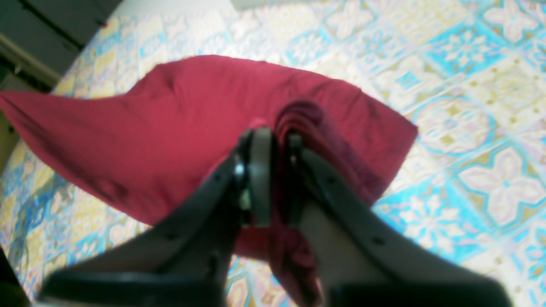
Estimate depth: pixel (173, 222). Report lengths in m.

Somewhere near 0.06 metres.

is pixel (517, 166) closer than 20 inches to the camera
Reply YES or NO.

YES.

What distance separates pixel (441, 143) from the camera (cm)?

The depth is 30 centimetres.

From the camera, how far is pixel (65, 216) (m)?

0.50 metres.

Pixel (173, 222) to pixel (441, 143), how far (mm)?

I'd say 336 millimetres.

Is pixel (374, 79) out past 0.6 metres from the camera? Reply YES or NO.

NO.

